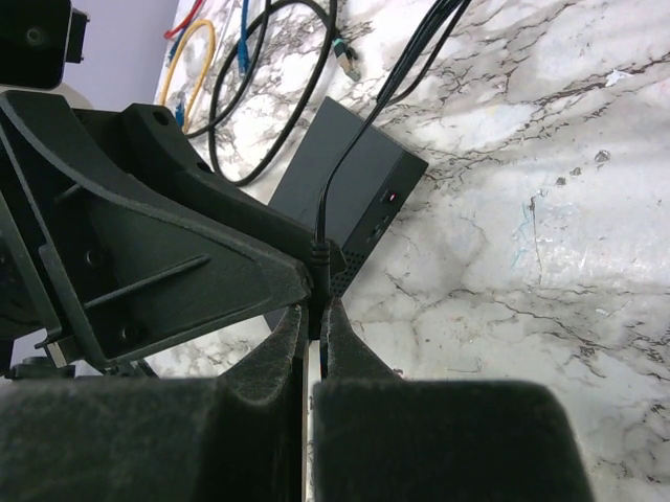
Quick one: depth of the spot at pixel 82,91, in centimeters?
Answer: Approximately 68.9 centimeters.
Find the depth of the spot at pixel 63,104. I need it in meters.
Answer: Approximately 0.147 meters.
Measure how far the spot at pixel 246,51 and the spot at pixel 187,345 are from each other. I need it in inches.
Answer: Approximately 13.2 inches.
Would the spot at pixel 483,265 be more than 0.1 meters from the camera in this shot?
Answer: Yep.
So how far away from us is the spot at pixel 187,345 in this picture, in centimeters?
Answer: Approximately 45.4 centimeters.
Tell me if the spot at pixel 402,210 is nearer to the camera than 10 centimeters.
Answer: Nope.
